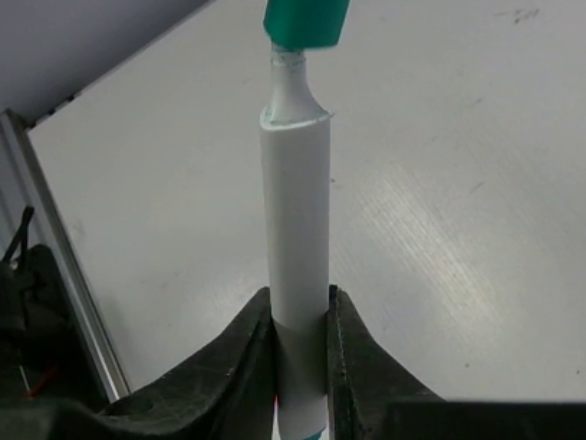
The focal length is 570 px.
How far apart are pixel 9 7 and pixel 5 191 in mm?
205

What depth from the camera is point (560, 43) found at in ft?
1.763

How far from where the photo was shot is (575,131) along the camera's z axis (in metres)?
0.506

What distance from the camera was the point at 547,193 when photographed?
496 millimetres

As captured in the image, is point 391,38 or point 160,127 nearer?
point 391,38

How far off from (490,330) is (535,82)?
0.794 ft

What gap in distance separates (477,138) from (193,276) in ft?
1.020

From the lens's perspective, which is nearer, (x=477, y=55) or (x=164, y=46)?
(x=477, y=55)

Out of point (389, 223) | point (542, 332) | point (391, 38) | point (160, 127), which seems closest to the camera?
point (542, 332)

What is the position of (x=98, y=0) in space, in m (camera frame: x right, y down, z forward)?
(-0.223, -0.251, 0.663)

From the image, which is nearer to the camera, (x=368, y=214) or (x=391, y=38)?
(x=368, y=214)

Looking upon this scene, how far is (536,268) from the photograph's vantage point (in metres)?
0.479

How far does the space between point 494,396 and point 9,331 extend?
412 mm

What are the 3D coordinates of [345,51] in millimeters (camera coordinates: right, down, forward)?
(57, -181, 607)

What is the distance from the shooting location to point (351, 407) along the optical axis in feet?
0.251

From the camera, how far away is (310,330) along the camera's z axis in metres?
0.128

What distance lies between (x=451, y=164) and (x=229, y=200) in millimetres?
227

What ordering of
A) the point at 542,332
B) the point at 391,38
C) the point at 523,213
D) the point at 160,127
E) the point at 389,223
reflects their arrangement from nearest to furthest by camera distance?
the point at 542,332 < the point at 523,213 < the point at 389,223 < the point at 391,38 < the point at 160,127

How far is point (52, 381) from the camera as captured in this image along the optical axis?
572 millimetres

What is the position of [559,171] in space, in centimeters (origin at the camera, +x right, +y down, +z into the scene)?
(24.1, -4.4, 49.9)

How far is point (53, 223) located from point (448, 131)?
439mm

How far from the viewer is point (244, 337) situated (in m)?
0.109

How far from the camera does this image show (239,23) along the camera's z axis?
663 millimetres
